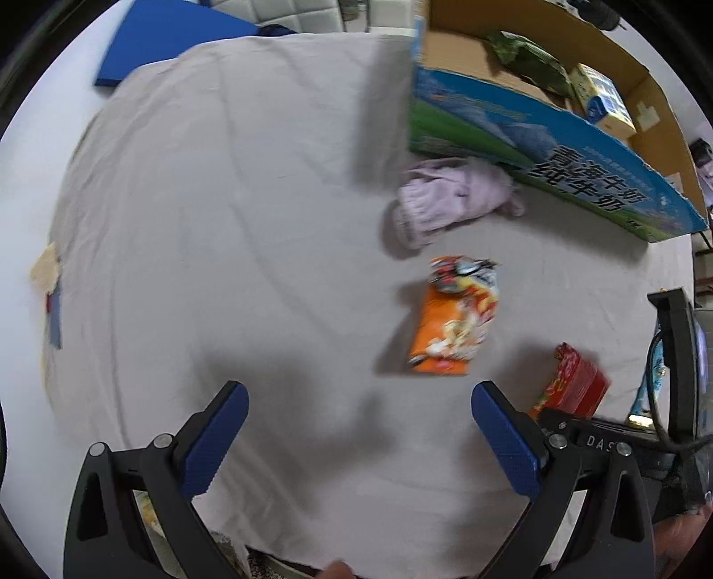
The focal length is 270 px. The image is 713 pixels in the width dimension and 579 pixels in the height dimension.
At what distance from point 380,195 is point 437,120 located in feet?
0.25

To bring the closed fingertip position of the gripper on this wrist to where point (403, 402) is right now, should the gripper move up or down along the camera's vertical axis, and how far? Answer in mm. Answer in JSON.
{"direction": "down", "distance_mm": 45}

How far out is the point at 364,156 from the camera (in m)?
0.20

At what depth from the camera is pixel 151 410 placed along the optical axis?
0.22 meters

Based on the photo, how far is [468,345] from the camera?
16.7 cm

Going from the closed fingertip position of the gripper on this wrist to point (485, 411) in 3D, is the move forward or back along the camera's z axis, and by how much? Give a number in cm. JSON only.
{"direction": "back", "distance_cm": 3.8}

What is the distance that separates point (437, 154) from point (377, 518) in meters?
0.33

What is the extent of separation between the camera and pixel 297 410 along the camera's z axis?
20.8 cm

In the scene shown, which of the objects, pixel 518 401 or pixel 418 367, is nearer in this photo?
pixel 418 367

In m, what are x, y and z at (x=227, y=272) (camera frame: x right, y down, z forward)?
(-0.115, -0.024, 0.214)

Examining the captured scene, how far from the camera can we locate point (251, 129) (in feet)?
0.70

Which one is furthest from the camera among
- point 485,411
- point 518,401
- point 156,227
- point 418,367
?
point 156,227

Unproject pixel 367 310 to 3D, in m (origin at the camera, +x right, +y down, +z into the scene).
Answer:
(0.006, 0.007, 0.204)

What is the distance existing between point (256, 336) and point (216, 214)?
0.12m

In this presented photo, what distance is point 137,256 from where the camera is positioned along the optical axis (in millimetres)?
224

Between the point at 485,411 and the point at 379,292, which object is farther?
the point at 379,292

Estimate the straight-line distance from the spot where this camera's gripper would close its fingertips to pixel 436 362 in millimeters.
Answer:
63

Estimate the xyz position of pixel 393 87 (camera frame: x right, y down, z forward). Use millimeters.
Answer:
(32, -207, 203)

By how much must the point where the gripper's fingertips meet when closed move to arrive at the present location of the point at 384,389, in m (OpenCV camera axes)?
(0.019, 0.034, 0.072)

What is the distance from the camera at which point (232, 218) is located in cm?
21.5

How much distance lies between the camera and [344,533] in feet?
0.66

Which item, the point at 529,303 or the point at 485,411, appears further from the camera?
the point at 529,303

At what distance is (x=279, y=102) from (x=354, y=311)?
0.22m

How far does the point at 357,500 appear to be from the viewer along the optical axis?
0.659 ft

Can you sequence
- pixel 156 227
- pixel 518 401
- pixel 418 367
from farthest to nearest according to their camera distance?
pixel 156 227 → pixel 518 401 → pixel 418 367

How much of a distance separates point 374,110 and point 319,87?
68mm

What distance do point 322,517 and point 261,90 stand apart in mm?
446
